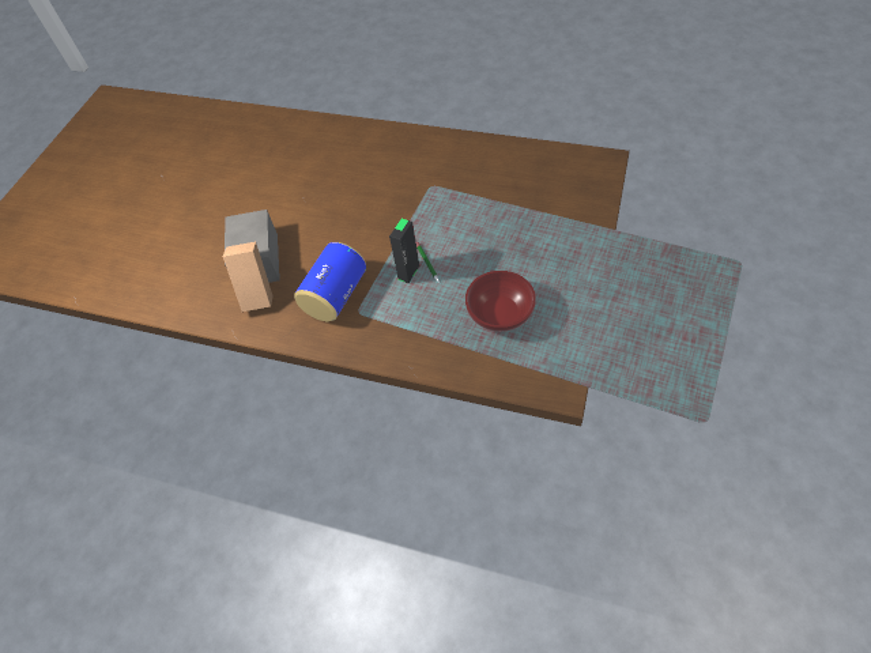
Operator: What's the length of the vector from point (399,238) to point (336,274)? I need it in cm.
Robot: 11.4
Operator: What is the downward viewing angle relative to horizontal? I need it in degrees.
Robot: 56
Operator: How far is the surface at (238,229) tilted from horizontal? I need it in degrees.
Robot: 0
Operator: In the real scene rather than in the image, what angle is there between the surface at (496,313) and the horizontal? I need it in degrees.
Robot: 0
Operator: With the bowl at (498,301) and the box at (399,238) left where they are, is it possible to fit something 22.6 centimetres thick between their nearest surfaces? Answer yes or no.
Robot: No.
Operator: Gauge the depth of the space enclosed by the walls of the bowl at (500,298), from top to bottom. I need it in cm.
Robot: 3.3
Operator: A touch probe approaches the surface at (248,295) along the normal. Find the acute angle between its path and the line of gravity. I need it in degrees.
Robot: 64
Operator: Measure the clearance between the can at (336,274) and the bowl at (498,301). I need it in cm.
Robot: 17.2
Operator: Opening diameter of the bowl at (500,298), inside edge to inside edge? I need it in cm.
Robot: 10.0
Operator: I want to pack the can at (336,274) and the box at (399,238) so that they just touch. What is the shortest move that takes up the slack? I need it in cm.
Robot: 4.9
